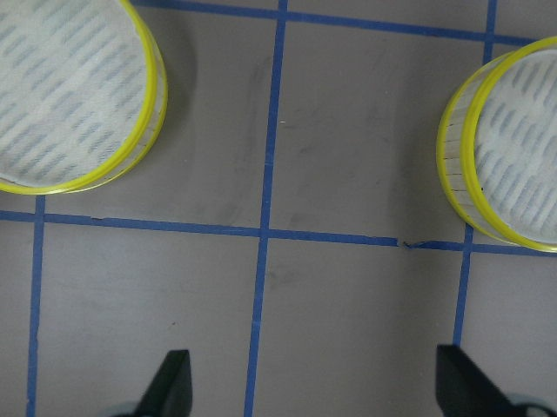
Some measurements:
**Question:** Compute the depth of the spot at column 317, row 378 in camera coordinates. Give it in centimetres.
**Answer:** Looks like 46.8 cm.

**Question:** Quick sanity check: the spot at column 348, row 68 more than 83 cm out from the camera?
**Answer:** nope

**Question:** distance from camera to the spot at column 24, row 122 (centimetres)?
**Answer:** It's 40.3 cm away.

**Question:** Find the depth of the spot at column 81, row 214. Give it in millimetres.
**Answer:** Roughly 437 mm.

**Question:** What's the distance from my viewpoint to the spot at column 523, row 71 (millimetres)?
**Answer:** About 432 mm from the camera.

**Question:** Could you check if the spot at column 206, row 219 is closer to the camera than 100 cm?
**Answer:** yep

